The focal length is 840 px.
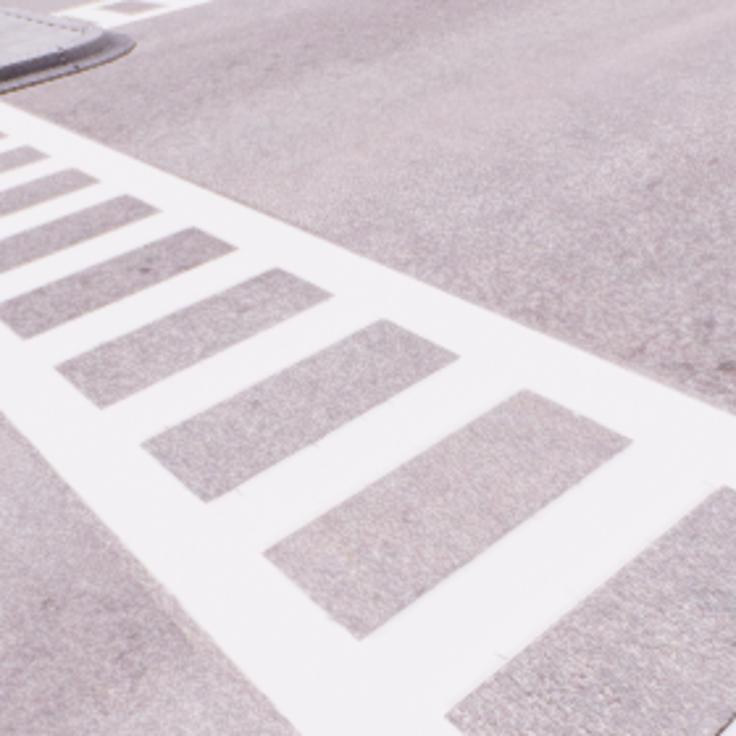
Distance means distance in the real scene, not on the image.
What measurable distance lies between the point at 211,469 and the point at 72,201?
5.27 metres

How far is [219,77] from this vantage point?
1274 centimetres

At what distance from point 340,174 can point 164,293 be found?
2.49 metres

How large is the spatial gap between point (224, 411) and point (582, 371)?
2222 millimetres

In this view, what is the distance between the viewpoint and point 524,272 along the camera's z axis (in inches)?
248

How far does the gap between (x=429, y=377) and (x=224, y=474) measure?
1.40 m

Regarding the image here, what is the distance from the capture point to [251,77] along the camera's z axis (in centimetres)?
1247

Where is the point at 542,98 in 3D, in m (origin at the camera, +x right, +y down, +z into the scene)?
(1.99, -2.90, 9.74)

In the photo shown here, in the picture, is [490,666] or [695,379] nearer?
[490,666]

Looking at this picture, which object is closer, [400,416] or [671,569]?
[671,569]

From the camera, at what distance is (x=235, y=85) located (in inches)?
482

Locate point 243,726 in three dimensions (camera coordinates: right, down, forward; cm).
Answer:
(-50, 147, 332)

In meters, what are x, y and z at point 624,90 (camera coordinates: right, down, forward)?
(2.86, -2.96, 9.54)

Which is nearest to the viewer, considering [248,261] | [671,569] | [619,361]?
[671,569]

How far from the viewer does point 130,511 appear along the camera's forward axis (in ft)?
15.4

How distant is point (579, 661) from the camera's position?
326 cm

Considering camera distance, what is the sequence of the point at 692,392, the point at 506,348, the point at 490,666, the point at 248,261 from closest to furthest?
1. the point at 490,666
2. the point at 692,392
3. the point at 506,348
4. the point at 248,261

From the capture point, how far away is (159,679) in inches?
143

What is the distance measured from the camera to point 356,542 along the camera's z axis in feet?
13.6

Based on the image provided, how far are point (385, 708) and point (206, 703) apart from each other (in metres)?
0.77

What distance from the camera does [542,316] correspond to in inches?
225

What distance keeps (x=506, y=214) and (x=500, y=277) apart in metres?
1.14

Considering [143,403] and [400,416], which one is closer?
[400,416]
